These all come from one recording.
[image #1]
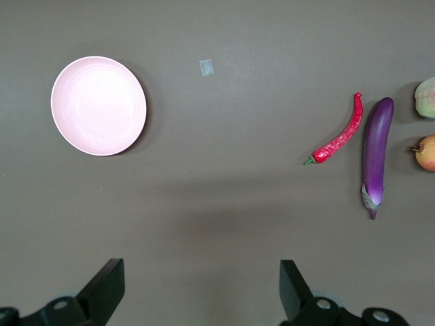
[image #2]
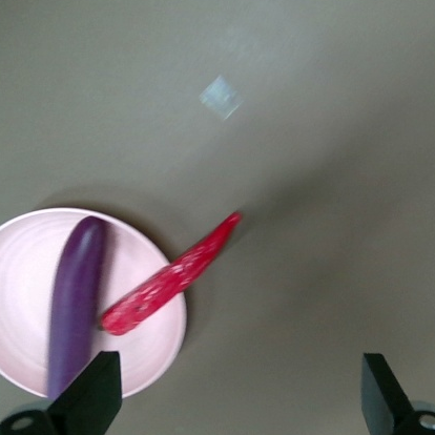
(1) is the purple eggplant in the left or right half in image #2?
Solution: left
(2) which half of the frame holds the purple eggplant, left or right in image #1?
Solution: right
